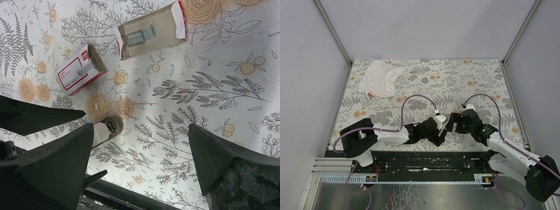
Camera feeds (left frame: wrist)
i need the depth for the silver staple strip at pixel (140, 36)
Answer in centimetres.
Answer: 19.1 cm
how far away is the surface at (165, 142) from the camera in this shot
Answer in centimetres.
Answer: 20.3 cm
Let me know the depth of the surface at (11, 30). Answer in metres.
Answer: 0.274 m
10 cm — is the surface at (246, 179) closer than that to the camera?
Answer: yes
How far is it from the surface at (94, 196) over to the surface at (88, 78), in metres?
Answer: 0.187 m
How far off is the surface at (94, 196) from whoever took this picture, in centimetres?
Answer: 27.1 cm
